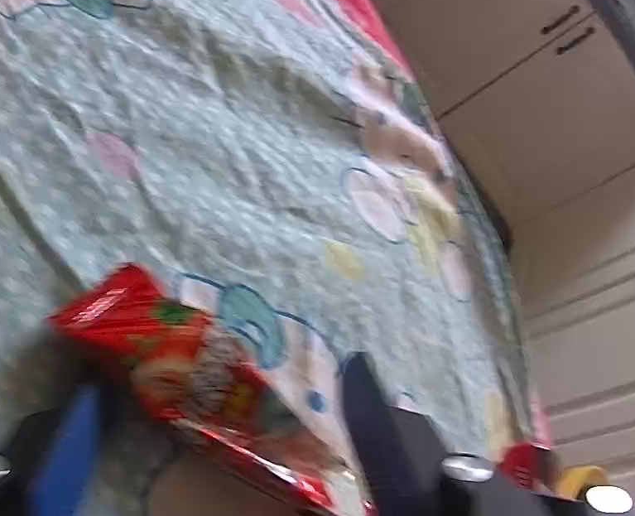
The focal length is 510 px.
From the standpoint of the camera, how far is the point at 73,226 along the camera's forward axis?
118mm

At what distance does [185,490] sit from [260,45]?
0.548ft

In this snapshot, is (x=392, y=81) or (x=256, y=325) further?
(x=392, y=81)

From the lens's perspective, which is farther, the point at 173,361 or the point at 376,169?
the point at 376,169

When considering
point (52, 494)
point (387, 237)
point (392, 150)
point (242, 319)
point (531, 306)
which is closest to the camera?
point (52, 494)

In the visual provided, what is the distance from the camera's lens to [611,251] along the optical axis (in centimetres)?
109.0

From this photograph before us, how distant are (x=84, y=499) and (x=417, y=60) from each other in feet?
4.72

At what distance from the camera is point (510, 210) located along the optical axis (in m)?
1.50

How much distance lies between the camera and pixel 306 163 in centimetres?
19.1

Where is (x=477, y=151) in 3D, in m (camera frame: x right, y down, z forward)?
(0.482, -0.306, 1.445)

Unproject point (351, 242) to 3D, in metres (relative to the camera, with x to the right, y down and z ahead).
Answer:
(0.013, -0.006, 0.192)

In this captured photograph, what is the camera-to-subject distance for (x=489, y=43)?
1233 millimetres

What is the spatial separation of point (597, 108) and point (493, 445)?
4.215ft

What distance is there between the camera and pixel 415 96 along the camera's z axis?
0.26 meters

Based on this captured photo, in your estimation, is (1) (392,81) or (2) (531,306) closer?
(1) (392,81)

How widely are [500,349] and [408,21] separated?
49.53 inches

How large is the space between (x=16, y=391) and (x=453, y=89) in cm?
143.9

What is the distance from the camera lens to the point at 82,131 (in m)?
0.13

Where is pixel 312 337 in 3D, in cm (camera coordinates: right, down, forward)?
(-0.1, 2.5, 16.2)

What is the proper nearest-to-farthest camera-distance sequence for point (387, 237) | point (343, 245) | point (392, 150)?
point (343, 245) < point (387, 237) < point (392, 150)

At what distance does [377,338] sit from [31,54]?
151 mm

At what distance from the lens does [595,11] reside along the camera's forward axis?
1047 millimetres

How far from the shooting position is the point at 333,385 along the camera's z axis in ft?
0.53
